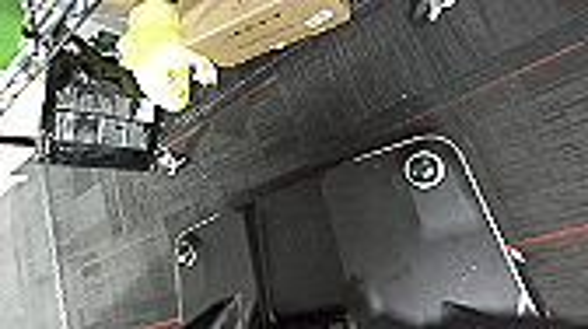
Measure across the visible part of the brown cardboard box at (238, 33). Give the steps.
True size ≈ 28.8 cm
Edge pixels: (180, 33), (320, 33)
Apparent size = 320 − 180 = 140 px
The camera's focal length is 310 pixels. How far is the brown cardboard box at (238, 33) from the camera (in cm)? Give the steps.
Depth = focal length × true size / apparent size = 310 × 28.8 / 140 = 63.8 cm
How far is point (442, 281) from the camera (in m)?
0.43
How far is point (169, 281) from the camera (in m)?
1.11
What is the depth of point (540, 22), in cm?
61.8
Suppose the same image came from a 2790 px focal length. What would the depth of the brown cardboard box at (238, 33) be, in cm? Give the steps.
Depth = focal length × true size / apparent size = 2790 × 28.8 / 140 = 573.9 cm
